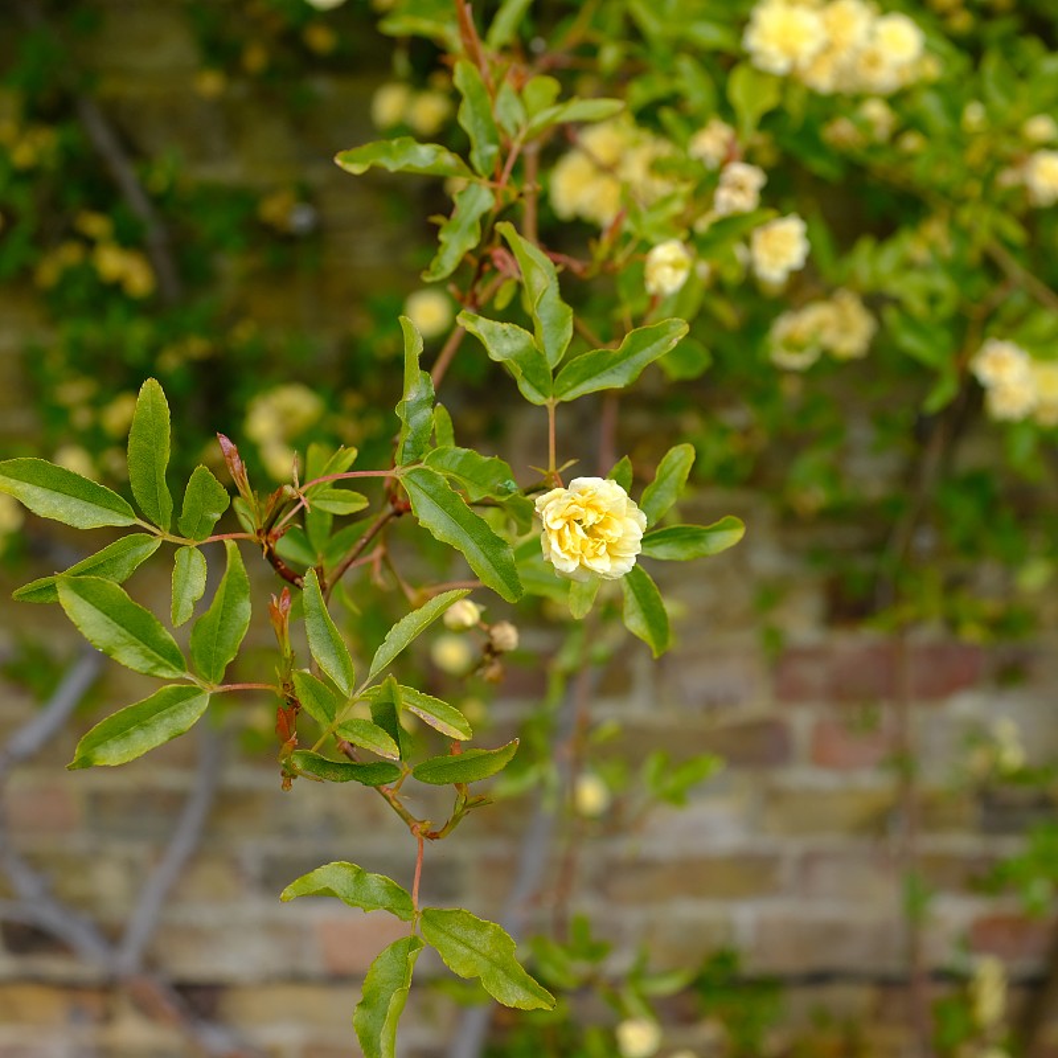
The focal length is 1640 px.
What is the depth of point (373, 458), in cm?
152.5
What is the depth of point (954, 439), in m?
1.603
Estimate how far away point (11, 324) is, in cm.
158.0
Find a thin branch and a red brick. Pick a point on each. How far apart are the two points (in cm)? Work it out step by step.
Thin branch: pixel (173, 854), depth ≈ 170.3 cm
Red brick: pixel (873, 671), depth ≈ 169.3 cm
Difference across the image ≈ 75.1 cm
Depth difference = 170.3 - 169.3 = 1.0 cm
Distance = √(difference across the image² + depth difference²) = √(75.1² + 1.0²) = 75.1 cm
